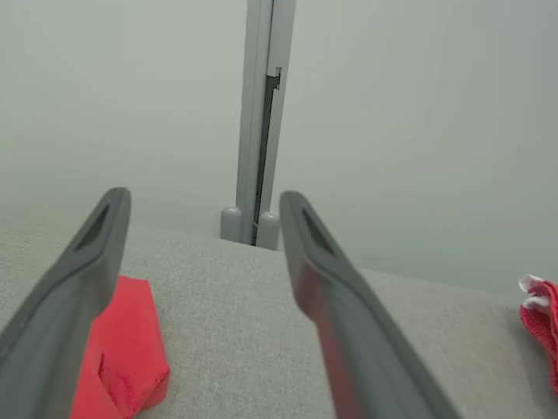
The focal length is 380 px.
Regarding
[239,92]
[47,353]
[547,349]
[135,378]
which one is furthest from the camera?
[239,92]

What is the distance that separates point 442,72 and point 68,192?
2.311 feet

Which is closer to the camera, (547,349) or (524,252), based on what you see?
(547,349)

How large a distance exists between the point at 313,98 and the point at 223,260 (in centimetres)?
30.7

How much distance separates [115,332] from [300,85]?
44.4 cm

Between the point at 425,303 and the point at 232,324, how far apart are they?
0.185m

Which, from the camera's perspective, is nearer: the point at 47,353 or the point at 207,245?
the point at 47,353

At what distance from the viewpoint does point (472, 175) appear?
0.609 m

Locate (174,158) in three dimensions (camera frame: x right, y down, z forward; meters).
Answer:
(-0.188, -0.093, 0.661)

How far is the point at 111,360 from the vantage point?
235mm

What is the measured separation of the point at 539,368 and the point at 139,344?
0.300 m

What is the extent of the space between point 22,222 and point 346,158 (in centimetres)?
46.7

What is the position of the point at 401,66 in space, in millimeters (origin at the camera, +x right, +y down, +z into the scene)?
(165, -196, 542)

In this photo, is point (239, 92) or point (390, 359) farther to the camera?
point (239, 92)

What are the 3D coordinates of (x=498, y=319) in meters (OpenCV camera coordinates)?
(0.190, 0.096, 0.379)

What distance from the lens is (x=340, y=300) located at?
0.256 feet

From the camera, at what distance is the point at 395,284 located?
1.343 ft

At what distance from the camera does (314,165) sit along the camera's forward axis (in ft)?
2.086

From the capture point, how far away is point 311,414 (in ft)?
0.852

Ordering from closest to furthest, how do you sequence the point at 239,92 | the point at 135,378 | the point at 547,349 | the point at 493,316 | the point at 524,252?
the point at 135,378, the point at 547,349, the point at 493,316, the point at 239,92, the point at 524,252

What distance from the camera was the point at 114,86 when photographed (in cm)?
60.9

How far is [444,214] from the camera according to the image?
647mm

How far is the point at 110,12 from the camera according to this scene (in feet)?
1.789
